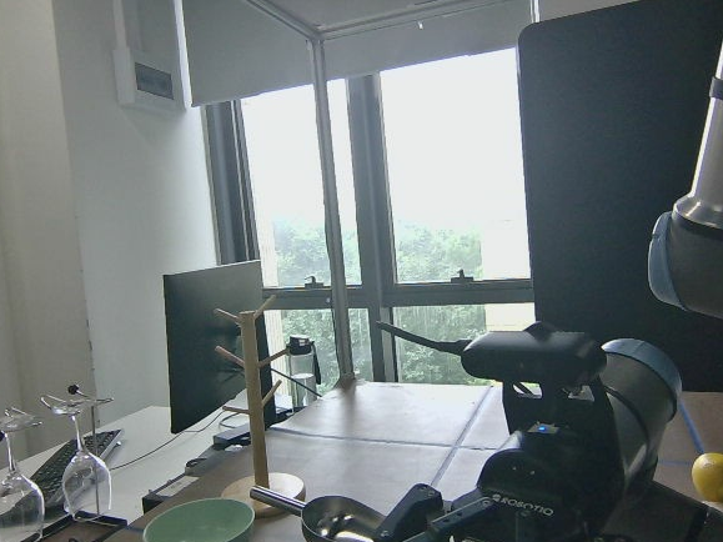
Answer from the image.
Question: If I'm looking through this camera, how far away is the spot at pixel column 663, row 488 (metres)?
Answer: 0.416 m

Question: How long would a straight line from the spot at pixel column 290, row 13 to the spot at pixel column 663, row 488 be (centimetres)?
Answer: 133.8 cm

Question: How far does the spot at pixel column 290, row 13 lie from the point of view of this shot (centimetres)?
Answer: 142.4 cm

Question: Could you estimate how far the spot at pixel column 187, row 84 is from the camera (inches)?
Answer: 120.5 in

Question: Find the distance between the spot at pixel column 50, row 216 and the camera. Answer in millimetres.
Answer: 2436 mm

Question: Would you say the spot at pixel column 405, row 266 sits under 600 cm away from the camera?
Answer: yes

